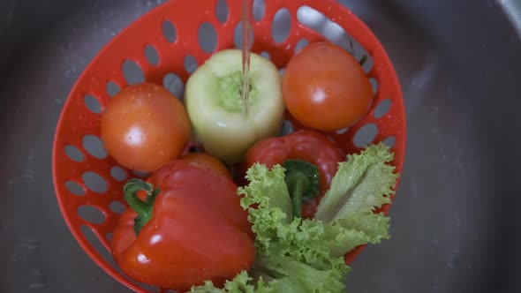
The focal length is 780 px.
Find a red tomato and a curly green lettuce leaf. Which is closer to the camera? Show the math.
Red tomato: at (145, 127), depth ≈ 55.2 cm
Curly green lettuce leaf: at (277, 223), depth ≈ 49.0 cm
Comparison: 49.0 < 55.2
Closer: curly green lettuce leaf
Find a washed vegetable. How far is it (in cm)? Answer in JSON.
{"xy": [227, 104], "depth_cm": 57.5}
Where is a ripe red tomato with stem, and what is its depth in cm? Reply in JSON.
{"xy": [326, 87], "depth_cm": 55.1}
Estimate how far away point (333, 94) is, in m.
0.55
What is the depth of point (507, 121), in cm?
57.8
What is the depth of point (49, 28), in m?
0.62
